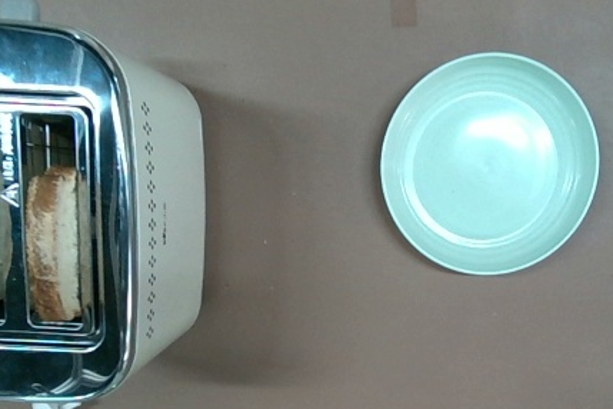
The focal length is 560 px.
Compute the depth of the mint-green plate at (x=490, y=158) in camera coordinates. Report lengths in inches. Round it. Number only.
20

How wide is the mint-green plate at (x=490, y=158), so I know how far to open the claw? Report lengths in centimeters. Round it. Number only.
20

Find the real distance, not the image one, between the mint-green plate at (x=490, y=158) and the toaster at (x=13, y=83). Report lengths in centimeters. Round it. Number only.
38

